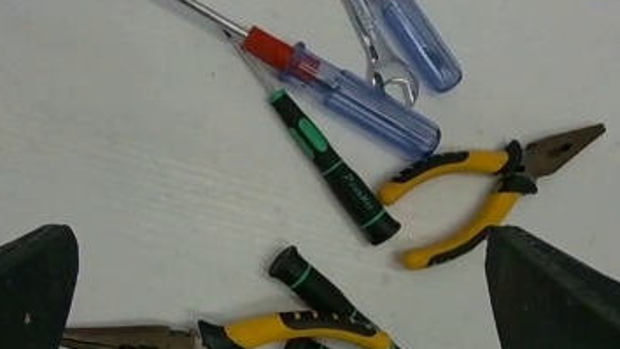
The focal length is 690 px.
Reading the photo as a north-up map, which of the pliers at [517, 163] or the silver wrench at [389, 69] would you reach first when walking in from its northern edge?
the silver wrench

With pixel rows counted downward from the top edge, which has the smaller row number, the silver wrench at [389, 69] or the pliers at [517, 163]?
the silver wrench

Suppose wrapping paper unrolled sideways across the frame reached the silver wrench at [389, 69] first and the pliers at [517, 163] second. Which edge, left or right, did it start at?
left

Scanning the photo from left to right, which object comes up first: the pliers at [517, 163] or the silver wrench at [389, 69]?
the silver wrench

